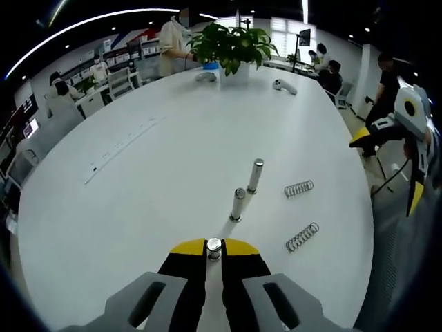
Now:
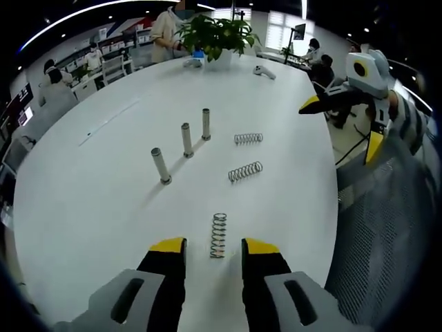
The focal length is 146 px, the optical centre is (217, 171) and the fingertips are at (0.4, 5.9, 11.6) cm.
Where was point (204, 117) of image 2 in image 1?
[256, 169]
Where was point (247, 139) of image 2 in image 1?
[299, 190]
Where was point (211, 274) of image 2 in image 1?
out of view
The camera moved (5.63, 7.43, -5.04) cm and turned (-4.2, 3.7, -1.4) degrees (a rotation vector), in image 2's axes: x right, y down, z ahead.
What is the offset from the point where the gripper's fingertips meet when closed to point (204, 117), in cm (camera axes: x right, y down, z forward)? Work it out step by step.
Same point in image 1: (256, 169)
Lens distortion: small
Without the rotation = (256, 169) rotated by (4.2, -3.7, 1.4) degrees = (246, 159)
Disparity in x = 246 − 204 = 42 px
Pixels from centre = 246 − 217 = 29 px
Depth = (focal length × move right − pixels from centre × move ahead) / disparity = (146 × 5.63 − 29 × (-5.04)) / 42 = (821.98 − (-146.16)) / 42 = 968.14 / 42 = 23.1 cm
Right of the camera ≈ -2.0 cm
Down from the camera ≈ -9.0 cm
From the fingertips = (right, down, depth) − fingertips = (-2.0, -9.0, 23.1) − (0.4, 5.9, 11.6) = (-2.4, -14.9, 11.5) cm
Would closing now pinch that exact spot? no
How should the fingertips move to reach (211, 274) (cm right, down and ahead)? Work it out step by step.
Same point in image 1: out of view, so can't triangulate
Depth by eye ≈ 13.0 cm
Right of the camera ≈ -0.6 cm
Down from the camera ≈ 11.1 cm
From the fingertips = (right, down, depth) − fingertips = (-0.6, 11.1, 13.0) − (0.4, 5.9, 11.6) = (-1.0, 5.2, 1.4) cm
Would closing now pinch that exact spot? no
